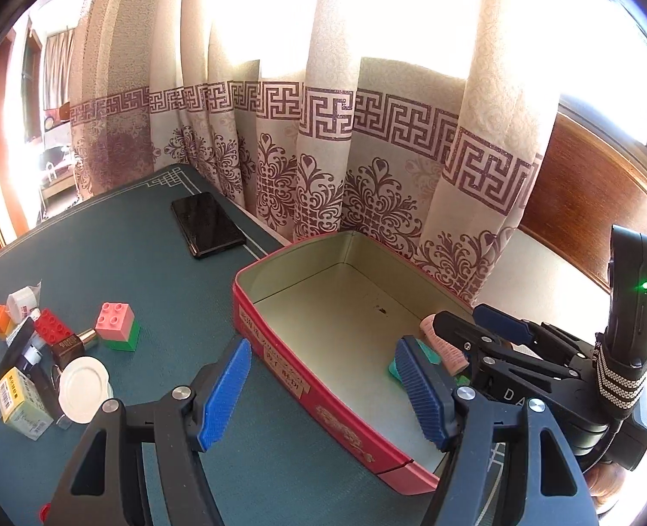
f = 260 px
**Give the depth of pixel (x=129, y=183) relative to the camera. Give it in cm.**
It's 45.2 centimeters away.

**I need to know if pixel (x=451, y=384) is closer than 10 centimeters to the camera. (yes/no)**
yes

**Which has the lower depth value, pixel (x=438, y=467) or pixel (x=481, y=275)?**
Going with pixel (x=438, y=467).

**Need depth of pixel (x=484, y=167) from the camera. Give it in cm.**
Looks like 17.0 centimeters.

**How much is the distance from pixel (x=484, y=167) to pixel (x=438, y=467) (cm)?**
Looks like 25.4 centimeters.

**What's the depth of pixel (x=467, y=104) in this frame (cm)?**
15.1 centimeters or so.

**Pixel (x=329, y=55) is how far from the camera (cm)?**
Maybe 17.1 centimeters.

